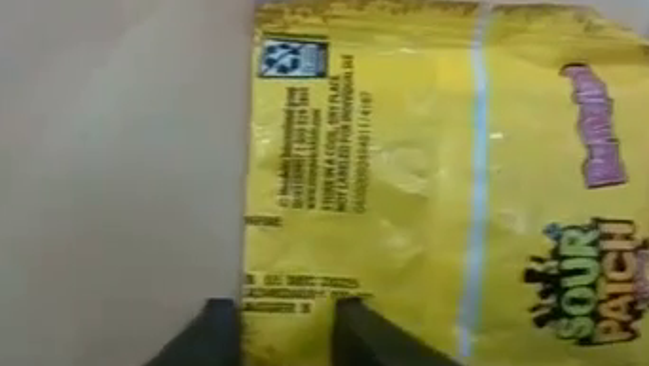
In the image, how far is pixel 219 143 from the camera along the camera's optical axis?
81mm

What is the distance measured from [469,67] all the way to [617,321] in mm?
41

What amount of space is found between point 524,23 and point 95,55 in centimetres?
5.9

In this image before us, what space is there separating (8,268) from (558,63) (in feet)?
0.26

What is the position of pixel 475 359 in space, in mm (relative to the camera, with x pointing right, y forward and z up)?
(20, 87, -24)

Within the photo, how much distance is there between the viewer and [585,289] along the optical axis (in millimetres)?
91

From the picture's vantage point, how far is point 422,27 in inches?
3.43

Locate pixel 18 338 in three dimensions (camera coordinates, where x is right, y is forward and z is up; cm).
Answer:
(-3.9, 7.3, -2.0)

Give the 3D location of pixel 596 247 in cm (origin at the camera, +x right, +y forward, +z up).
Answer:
(3.7, 9.1, -0.9)

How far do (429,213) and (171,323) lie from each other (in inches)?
1.49

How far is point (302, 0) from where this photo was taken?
0.281 feet

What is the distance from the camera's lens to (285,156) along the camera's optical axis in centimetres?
8.4

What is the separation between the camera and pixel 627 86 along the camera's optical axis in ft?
0.30

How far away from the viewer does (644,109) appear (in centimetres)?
9.2

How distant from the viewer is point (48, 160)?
0.08m

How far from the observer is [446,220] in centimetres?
8.7
